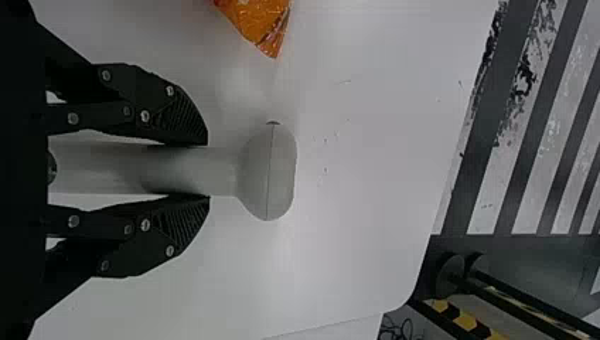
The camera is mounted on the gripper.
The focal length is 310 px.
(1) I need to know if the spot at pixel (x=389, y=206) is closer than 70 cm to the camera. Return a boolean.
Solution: true
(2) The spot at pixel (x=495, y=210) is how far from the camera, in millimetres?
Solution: Close to 2261 mm.
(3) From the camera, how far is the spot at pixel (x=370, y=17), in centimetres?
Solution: About 29.1 cm.
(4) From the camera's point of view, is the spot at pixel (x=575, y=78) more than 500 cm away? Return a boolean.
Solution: false
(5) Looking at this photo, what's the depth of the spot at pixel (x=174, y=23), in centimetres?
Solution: The camera is 20.3 cm from the spot at pixel (x=174, y=23).
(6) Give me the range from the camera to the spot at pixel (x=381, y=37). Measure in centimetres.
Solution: It's roughly 30.5 cm from the lens.
